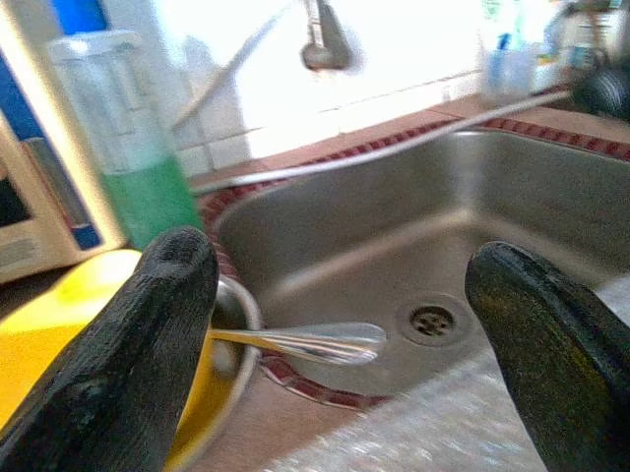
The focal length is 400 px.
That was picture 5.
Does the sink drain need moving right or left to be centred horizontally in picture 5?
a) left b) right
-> a)
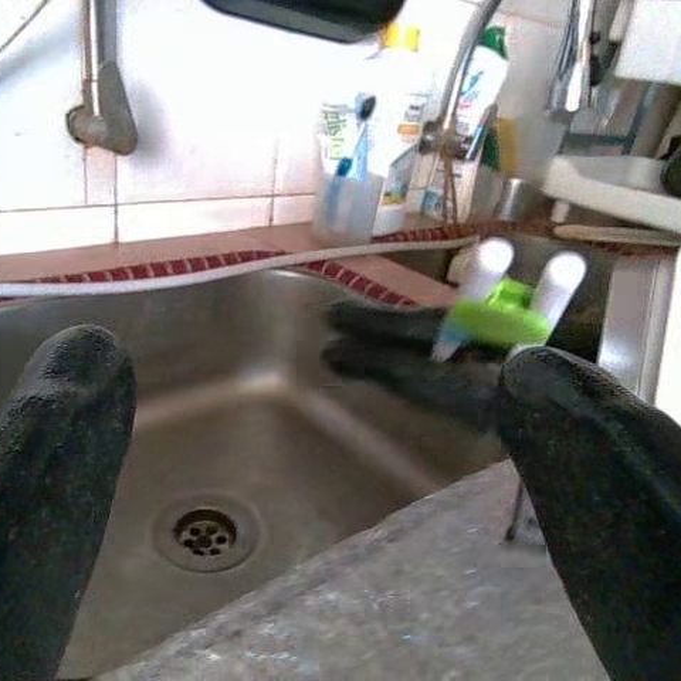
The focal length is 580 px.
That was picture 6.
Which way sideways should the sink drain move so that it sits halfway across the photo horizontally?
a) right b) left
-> a)
